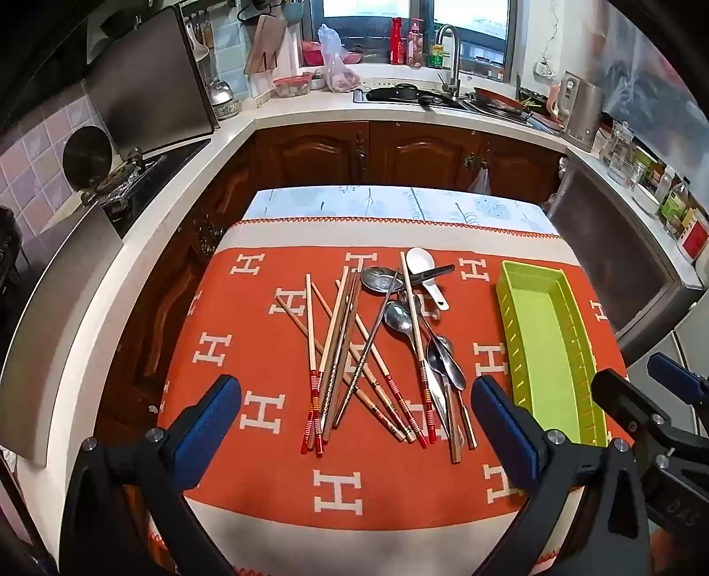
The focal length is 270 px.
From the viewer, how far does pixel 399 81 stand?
972 millimetres

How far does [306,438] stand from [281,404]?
0.048 metres

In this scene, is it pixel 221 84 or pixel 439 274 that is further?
pixel 221 84

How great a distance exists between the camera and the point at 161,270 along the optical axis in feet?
1.202

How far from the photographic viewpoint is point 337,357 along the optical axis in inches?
11.87

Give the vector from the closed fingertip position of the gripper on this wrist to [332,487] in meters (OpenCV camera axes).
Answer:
(-0.021, 0.150, 0.092)

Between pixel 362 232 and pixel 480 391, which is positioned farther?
pixel 362 232

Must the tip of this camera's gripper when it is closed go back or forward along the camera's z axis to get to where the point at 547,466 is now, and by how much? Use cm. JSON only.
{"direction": "back", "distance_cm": 7.8}

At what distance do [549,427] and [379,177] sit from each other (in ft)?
2.762

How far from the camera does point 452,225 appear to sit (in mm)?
456

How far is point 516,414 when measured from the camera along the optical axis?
0.251 feet

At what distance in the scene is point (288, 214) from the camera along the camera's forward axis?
493 mm

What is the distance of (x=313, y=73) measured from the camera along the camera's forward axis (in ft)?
2.934

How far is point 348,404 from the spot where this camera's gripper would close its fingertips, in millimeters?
166

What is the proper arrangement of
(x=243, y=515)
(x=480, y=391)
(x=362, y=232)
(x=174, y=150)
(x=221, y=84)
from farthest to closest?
1. (x=221, y=84)
2. (x=174, y=150)
3. (x=362, y=232)
4. (x=243, y=515)
5. (x=480, y=391)

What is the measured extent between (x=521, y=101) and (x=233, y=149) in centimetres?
110.4

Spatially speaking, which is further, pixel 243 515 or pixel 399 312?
pixel 399 312

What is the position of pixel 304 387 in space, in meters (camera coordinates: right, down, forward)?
(-0.055, 0.097, 0.289)

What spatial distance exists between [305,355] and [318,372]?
3.2cm

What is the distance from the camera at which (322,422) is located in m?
0.256

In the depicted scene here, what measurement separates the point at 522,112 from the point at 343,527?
1313mm

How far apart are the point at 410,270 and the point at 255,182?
65.0 cm

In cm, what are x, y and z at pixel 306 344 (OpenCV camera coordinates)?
(-5.6, 5.4, 32.2)

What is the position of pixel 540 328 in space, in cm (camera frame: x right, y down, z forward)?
(26.9, 4.0, 32.4)

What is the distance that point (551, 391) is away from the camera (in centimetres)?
26.6

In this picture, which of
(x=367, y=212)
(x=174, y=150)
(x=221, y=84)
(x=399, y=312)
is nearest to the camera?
(x=399, y=312)

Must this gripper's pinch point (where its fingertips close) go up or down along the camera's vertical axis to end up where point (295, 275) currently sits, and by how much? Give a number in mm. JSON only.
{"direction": "up", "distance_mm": 70}
